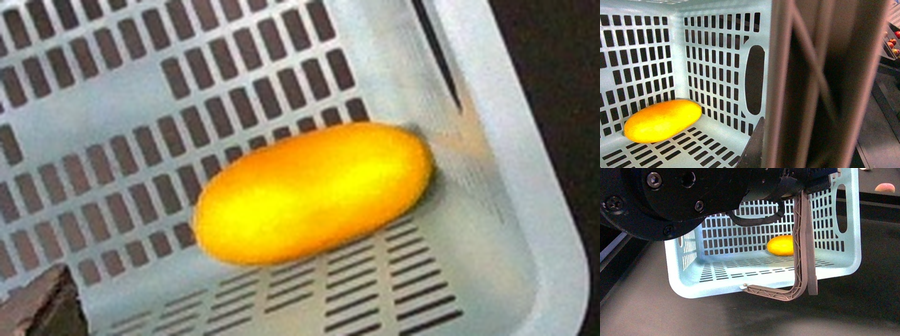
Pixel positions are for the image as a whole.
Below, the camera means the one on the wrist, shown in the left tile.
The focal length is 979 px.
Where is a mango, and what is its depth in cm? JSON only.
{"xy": [309, 192], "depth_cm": 45.7}
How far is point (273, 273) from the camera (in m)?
0.488
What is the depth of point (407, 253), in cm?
43.9
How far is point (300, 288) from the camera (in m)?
0.451
